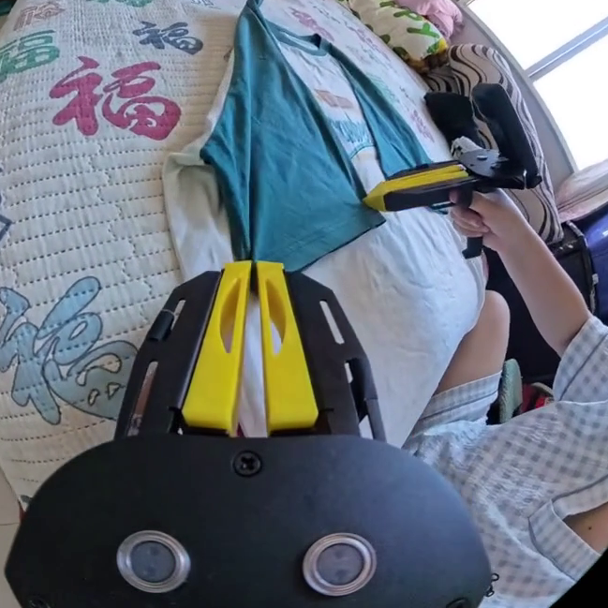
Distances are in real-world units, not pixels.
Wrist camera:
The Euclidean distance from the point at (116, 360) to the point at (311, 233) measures 18 cm.
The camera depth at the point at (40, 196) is 10 cm.
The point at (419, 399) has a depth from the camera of 29 cm.
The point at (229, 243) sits 18 cm from the camera.
